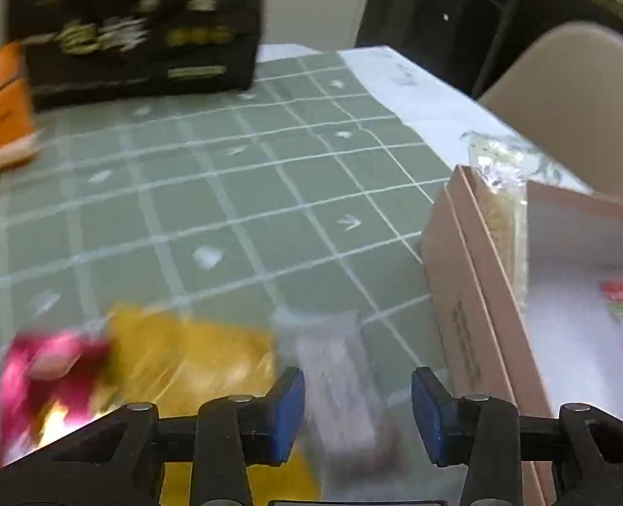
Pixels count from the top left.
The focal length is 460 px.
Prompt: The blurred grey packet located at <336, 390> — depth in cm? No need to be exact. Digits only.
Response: 20

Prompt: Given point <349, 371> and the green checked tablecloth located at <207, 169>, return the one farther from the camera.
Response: green checked tablecloth located at <207, 169>

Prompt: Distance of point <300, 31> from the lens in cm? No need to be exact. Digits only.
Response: 117

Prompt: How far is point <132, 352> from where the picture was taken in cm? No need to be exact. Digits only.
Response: 17

